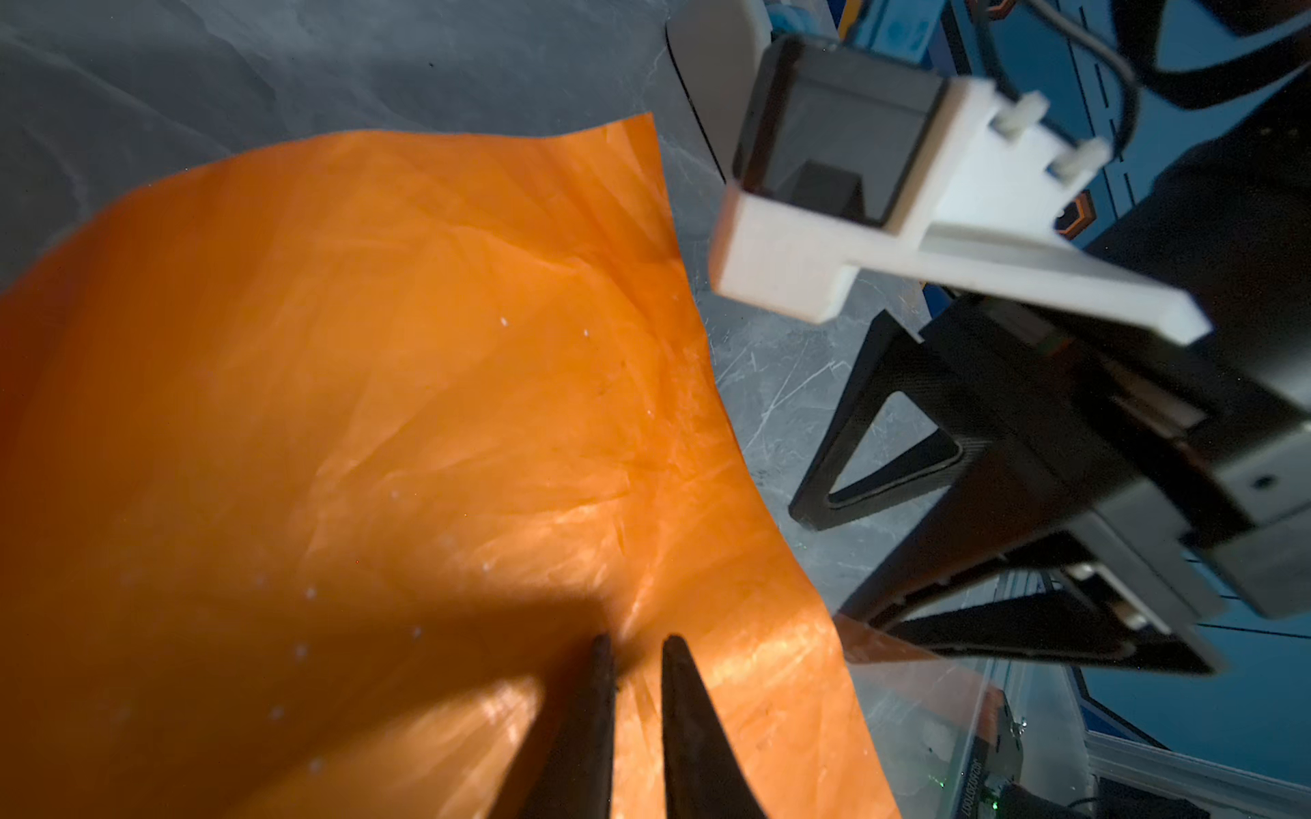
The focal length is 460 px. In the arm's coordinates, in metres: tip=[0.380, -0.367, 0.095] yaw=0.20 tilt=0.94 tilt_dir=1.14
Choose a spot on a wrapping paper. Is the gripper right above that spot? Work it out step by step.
Wrapping paper: at (371, 458)
Going straight down, the gripper lands at: (640, 661)
Offset right in the image ≈ -0.054 m
Offset up in the image ≈ 0.034 m
Image right, in the arm's axes = (cos(yaw), sin(yaw)) = (cos(0.20), sin(0.20)) = (0.980, 0.199)
Image up, in the arm's axes = (-sin(yaw), cos(yaw)) = (-0.199, 0.980)
Move = offset right × image right + offset up × image up = -0.054 × (0.980, 0.199) + 0.034 × (-0.199, 0.980) = (-0.060, 0.023) m
Goal = tip + move = (0.380, -0.367) + (-0.060, 0.023) = (0.320, -0.344) m
Length of the move = √((-0.060)² + 0.023²) = 0.064 m
Lined up (within 0.02 m)? 0.064 ≥ 0.02, so no
